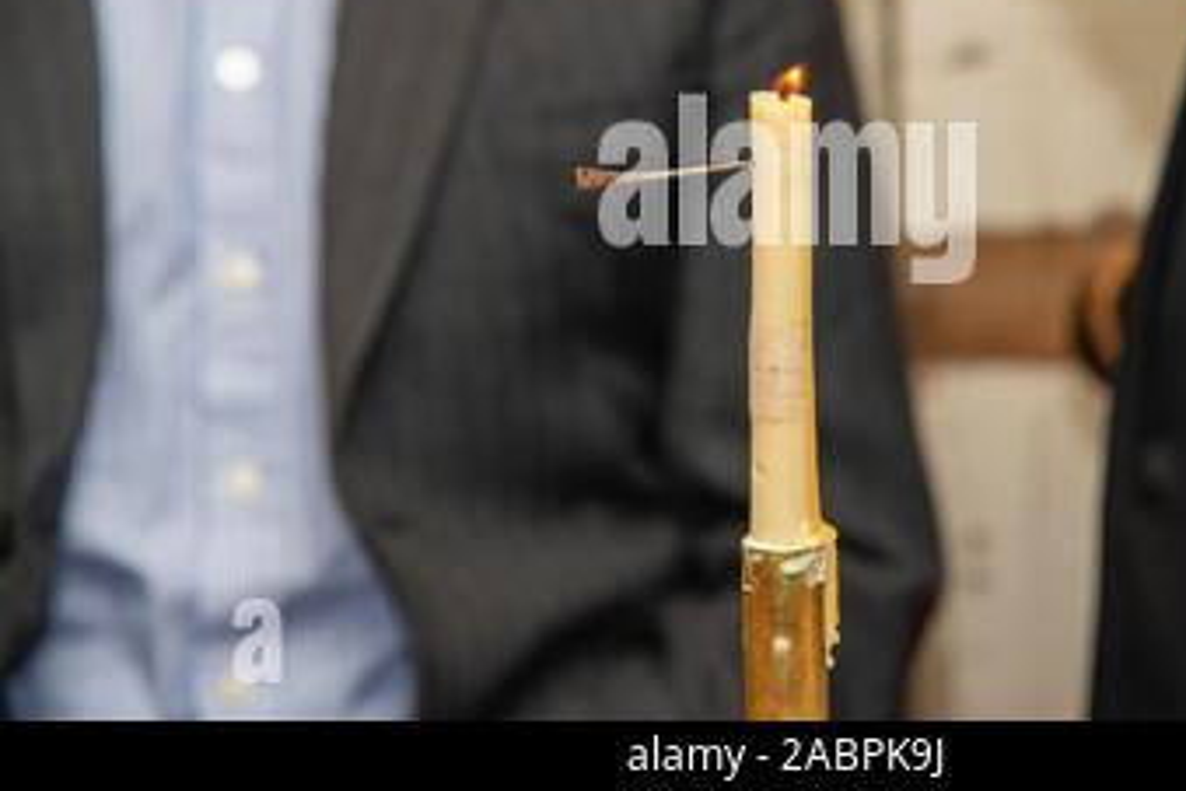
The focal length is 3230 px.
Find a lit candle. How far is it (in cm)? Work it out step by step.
Location: (785, 316)
Edges: (785, 75), (785, 544)
Apparent size = 544 - 75 = 469 px
Physical size ≈ 14.6 cm
Distance = focal length × physical size / apparent size = 3230 × 14.6 / 469 = 100.6 cm
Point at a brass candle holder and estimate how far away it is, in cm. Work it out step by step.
Location: (788, 628)
Edges: (785, 719), (792, 547)
Apparent size = √((792 - 785)² + (719 - 547)²) = 172 px
Physical size ≈ 5.4 cm
Distance = focal length × physical size / apparent size = 3230 × 5.4 / 172 = 101.4 cm
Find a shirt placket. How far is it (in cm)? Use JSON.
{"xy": [236, 253], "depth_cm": 169.8}
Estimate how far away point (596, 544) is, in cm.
171.7
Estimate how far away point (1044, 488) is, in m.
2.215
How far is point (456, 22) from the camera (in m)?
1.709
